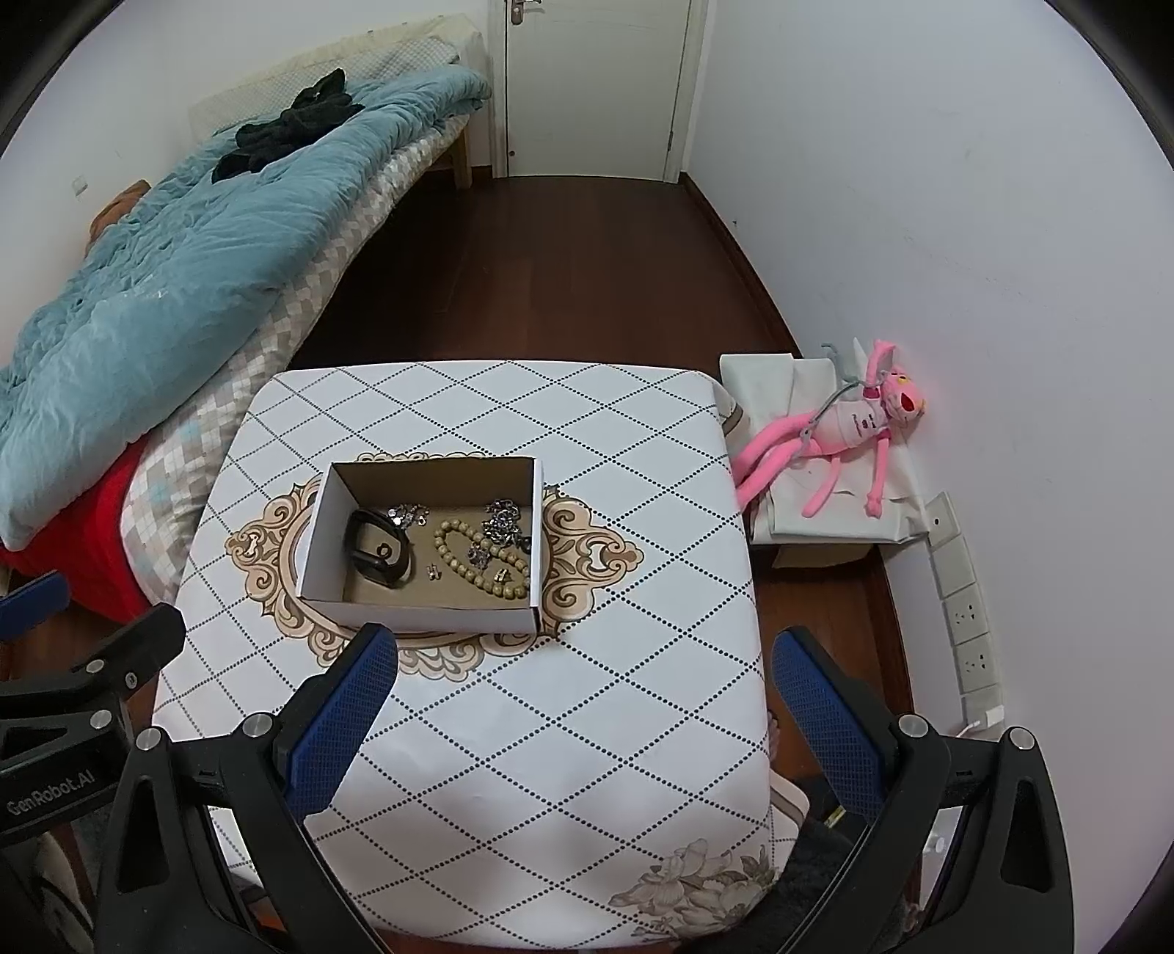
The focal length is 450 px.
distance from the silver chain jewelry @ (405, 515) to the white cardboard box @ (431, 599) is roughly 3.2 inches
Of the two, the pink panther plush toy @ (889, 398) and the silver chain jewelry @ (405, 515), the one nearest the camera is the silver chain jewelry.
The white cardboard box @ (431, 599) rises 2.7 inches from the tabletop.
